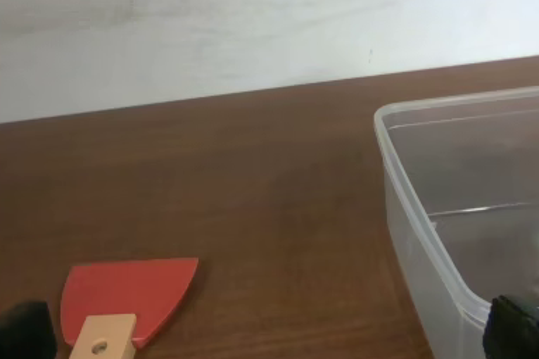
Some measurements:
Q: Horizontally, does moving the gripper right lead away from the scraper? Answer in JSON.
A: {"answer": true}
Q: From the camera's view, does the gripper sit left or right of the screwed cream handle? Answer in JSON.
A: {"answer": "right"}
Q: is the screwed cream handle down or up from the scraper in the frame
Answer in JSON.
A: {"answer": "down"}
